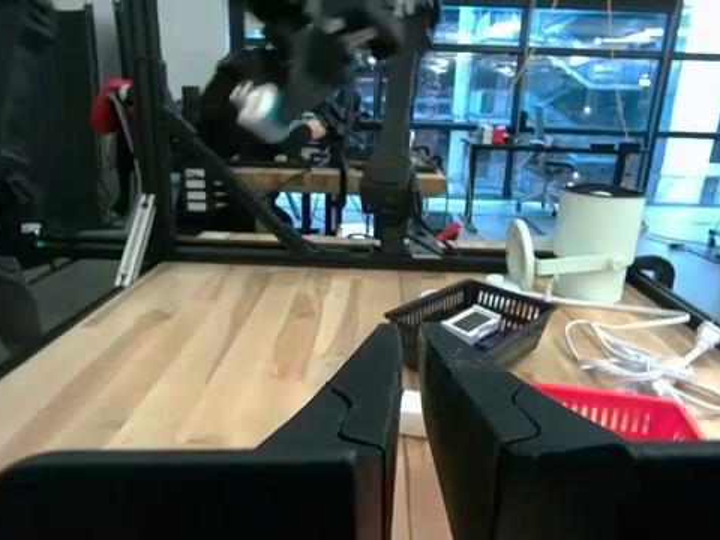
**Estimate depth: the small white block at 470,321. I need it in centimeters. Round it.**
~51 centimeters

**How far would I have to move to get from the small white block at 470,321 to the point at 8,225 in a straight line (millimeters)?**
~724 millimeters

